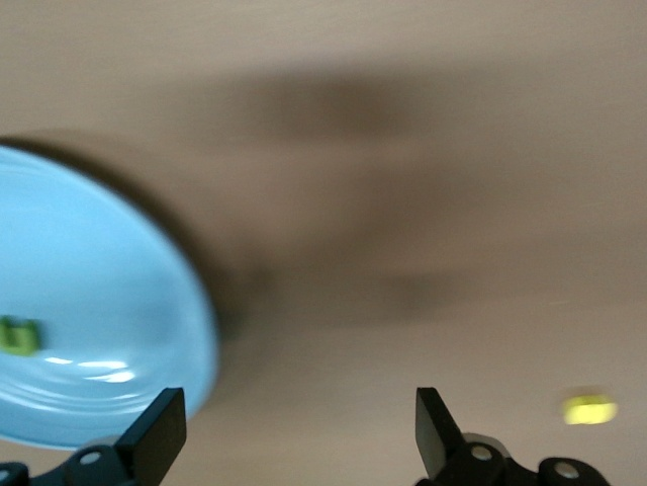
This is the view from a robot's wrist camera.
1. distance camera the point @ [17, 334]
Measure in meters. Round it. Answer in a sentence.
The distance from the camera to the point @ [17, 334] is 0.23 meters.
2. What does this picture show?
A robot gripper's black fingers are above a beige surface with a blue plate holding a small green object, and a small yellow object lies off to the right.
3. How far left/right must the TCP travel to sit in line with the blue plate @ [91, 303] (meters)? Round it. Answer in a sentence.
The left/right gap between the gripper fingers and the blue plate @ [91, 303] measures 0.12 meters left.
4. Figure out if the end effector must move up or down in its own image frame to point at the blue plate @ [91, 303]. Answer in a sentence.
Pointing the TCP at the blue plate @ [91, 303] means moving it in the image up.
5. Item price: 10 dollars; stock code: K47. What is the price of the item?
The item's price is 10 dollars.
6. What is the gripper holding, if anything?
Nothing
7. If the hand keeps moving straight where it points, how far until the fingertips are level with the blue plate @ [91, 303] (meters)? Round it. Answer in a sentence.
The axial distance from the jaws to the blue plate @ [91, 303] is 0.06 meters.
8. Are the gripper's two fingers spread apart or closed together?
Spread apart
